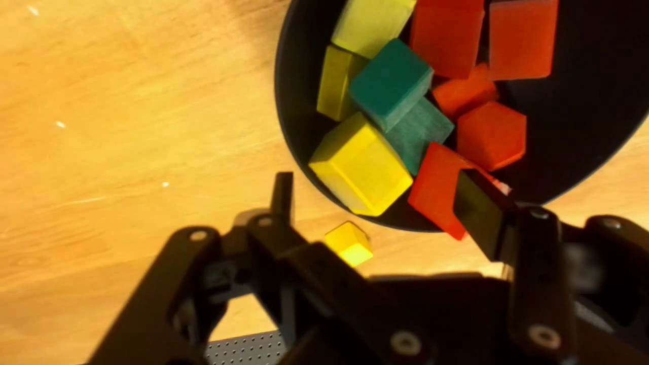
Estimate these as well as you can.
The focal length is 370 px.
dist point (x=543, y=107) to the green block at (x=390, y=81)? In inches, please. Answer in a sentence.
The direct distance between point (x=543, y=107) and the green block at (x=390, y=81) works out to 3.7 in.
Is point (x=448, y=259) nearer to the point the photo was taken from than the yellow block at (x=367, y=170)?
no
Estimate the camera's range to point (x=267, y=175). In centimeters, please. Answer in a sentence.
From where the picture was taken, point (x=267, y=175) is about 26.5 cm away.
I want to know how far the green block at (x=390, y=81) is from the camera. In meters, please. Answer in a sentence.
The distance from the camera to the green block at (x=390, y=81) is 0.185 m.
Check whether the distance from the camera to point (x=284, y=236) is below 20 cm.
yes
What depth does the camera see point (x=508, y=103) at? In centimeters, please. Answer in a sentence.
Relative to the camera, point (x=508, y=103) sits at a depth of 22.2 cm.
